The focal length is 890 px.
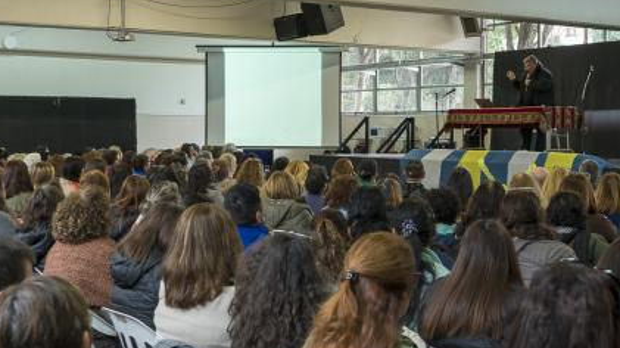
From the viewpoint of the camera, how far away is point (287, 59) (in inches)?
631

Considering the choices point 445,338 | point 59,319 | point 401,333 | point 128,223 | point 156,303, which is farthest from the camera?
point 128,223

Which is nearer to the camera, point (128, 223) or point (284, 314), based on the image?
point (284, 314)

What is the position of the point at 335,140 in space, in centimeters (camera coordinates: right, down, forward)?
(46, -62, 1659)

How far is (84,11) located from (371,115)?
10.6m

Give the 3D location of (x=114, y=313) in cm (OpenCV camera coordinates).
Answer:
(-75, 53, 336)

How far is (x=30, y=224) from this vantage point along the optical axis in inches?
196

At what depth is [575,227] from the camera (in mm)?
4699

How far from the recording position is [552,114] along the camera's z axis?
11.9m

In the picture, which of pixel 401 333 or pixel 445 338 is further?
pixel 445 338

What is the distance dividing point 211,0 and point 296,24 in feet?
4.18

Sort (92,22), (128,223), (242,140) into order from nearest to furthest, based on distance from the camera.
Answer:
(128,223) → (92,22) → (242,140)

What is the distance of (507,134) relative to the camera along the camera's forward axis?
666 inches

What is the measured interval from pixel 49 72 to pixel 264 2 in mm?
5617

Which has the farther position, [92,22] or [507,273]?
[92,22]

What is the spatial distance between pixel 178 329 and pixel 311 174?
4160mm

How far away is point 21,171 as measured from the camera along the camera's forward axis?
6130 millimetres

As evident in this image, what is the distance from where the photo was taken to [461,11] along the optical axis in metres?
10.4

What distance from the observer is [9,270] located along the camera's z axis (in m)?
2.38

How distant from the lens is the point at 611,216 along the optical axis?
233 inches

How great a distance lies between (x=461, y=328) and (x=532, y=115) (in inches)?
371

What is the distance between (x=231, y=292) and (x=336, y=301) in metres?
0.92

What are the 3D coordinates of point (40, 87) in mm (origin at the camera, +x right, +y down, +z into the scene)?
(-5077, -1621, 16558)
